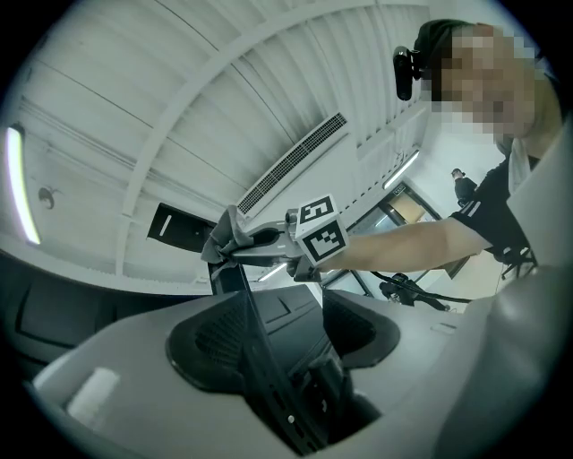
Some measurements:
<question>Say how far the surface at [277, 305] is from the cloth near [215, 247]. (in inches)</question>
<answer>Approx. 12.1 inches.</answer>
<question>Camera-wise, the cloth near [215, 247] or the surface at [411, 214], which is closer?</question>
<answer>The cloth near [215, 247].</answer>
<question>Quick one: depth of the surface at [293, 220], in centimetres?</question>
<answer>Approx. 22.6 centimetres.</answer>
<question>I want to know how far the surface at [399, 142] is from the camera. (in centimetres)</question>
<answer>Approx. 195.6 centimetres.</answer>
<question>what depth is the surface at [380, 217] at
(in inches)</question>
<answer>Approx. 127.0 inches.</answer>
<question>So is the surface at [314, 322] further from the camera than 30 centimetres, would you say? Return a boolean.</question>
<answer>True</answer>
